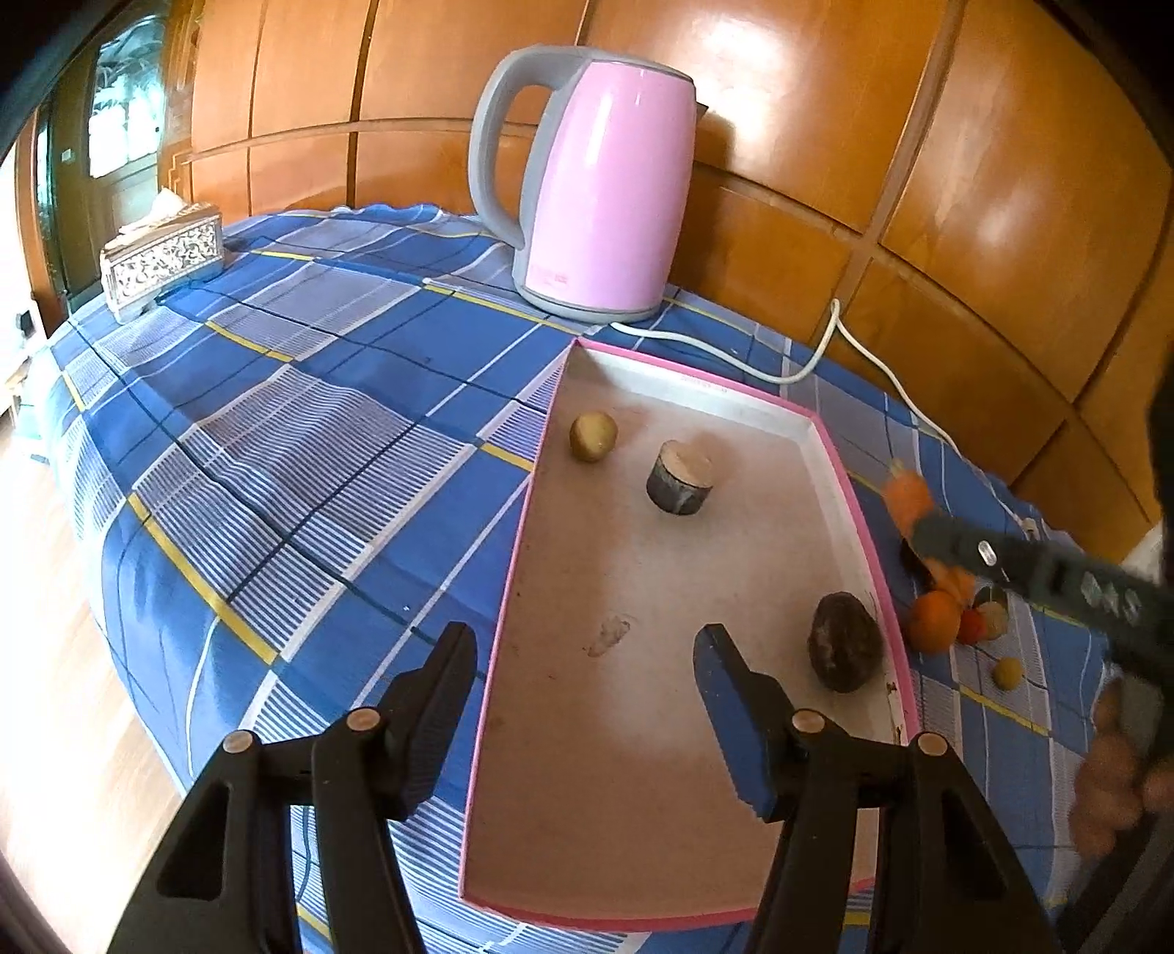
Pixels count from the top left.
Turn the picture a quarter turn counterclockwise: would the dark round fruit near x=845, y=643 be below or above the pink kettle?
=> Above
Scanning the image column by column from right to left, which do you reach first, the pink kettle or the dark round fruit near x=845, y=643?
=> The dark round fruit
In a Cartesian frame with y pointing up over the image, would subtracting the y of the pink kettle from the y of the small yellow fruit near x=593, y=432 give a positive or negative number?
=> Negative
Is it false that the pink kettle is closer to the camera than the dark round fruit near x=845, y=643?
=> Yes
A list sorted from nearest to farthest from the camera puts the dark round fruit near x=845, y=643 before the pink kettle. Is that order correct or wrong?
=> Correct
